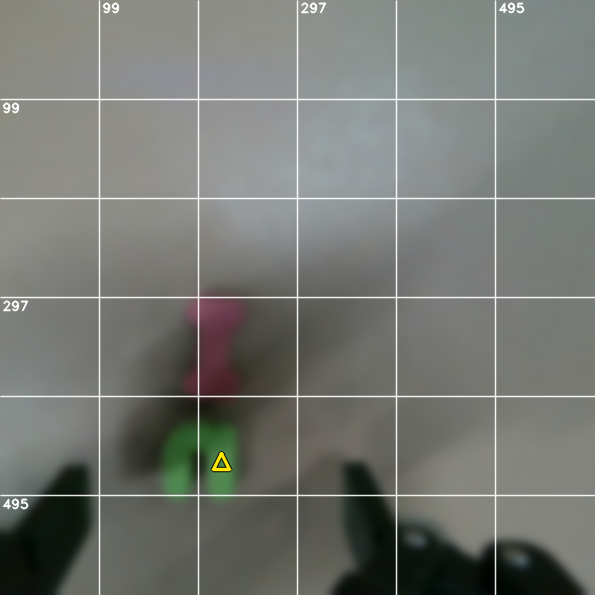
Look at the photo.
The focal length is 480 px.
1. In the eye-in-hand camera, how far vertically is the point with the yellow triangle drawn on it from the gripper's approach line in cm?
0.9 up
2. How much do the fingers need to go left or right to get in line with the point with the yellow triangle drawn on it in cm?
0.2 to the right
